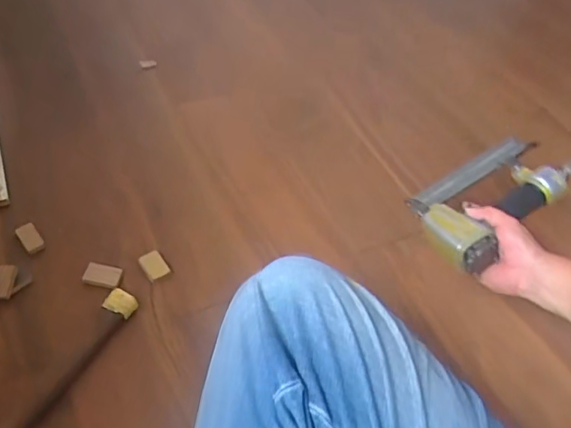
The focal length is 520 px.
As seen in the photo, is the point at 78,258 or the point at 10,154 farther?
the point at 10,154

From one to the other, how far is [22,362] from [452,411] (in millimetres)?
524

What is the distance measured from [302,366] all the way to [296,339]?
24mm

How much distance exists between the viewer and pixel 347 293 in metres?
0.487

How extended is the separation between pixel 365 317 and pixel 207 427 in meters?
0.180

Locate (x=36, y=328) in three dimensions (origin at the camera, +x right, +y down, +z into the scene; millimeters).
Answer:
(-332, 153, 680)

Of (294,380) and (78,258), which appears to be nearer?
(294,380)

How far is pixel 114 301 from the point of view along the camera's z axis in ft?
2.239

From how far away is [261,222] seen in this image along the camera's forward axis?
845mm

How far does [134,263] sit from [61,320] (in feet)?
0.406

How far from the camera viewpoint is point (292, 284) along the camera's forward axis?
480mm

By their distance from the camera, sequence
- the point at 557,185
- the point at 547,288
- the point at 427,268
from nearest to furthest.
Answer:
the point at 547,288, the point at 557,185, the point at 427,268

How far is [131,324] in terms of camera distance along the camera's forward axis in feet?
2.270

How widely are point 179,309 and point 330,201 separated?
1.052 ft

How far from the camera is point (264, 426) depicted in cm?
44.3

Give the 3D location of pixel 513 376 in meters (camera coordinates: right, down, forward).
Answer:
(0.321, 0.229, 0.735)

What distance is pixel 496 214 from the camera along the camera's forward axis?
0.692 metres

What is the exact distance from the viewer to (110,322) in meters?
0.669

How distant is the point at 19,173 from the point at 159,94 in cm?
33.0

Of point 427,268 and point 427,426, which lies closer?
point 427,426

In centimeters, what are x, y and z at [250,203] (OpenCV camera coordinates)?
(-5.7, -1.8, 84.6)

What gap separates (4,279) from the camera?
69.5 centimetres

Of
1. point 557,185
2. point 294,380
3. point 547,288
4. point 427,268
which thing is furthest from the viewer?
point 427,268
